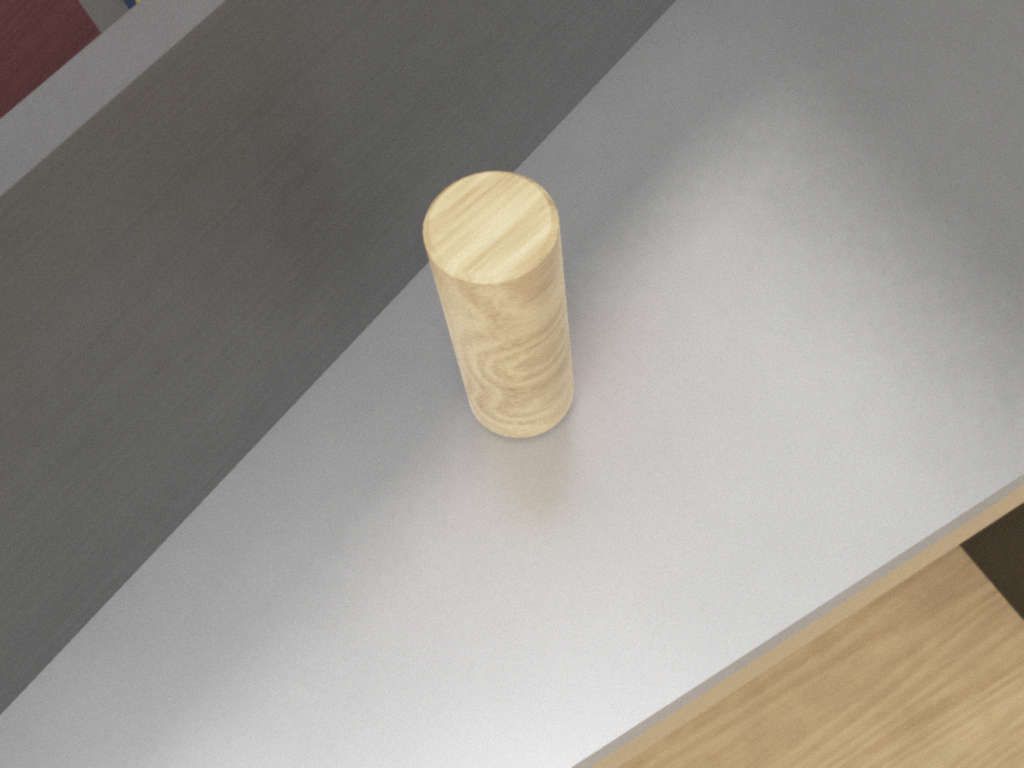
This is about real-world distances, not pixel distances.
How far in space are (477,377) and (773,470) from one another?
79 millimetres

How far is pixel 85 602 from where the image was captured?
10.66 inches

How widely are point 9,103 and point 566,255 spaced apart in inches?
5.77

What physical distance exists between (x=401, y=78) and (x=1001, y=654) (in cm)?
96.7

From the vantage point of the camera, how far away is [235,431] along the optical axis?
283 millimetres

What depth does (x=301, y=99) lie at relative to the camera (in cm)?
23.4

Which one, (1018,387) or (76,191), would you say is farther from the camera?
(1018,387)

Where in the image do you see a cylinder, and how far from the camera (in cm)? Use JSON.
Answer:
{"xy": [504, 299], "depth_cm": 22.7}

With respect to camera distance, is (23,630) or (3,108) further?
(23,630)

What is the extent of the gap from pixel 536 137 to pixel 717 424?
0.340ft

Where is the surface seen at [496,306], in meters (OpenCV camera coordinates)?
(-0.003, -0.016, 0.229)

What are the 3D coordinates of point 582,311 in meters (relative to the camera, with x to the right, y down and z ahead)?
(0.019, -0.020, 0.304)

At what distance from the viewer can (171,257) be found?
8.97 inches

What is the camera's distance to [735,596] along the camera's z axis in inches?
10.42

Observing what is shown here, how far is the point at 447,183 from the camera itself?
0.301m

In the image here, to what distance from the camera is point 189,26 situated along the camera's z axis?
199 millimetres

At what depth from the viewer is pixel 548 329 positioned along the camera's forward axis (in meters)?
0.246

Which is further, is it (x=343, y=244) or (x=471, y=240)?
(x=343, y=244)
